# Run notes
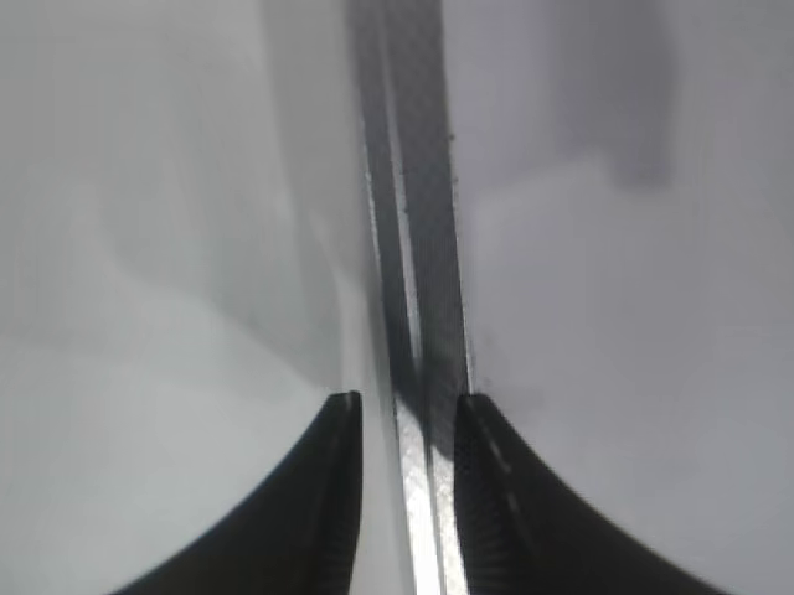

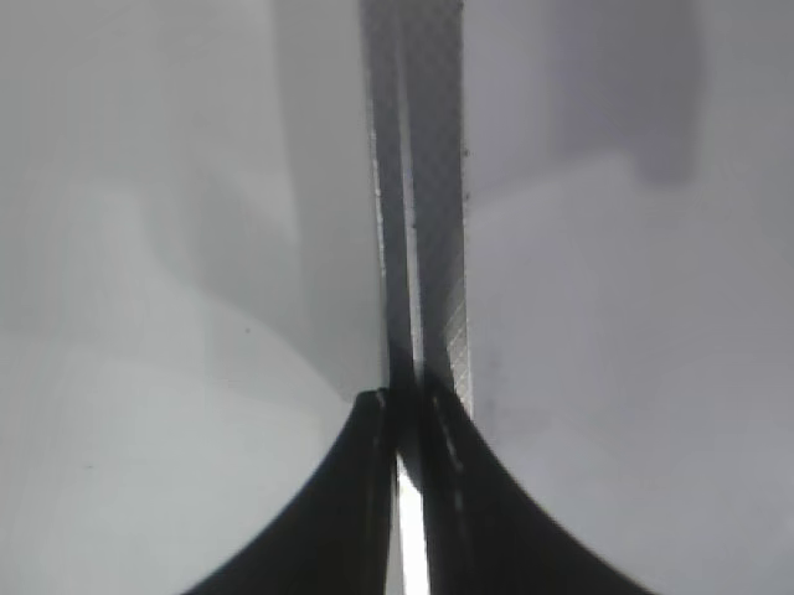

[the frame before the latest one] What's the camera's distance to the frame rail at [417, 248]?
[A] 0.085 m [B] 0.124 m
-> [B]
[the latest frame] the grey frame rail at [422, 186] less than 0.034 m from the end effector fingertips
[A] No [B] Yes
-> [A]
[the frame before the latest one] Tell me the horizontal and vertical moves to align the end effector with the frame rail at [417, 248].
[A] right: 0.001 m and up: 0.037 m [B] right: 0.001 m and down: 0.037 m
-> [A]
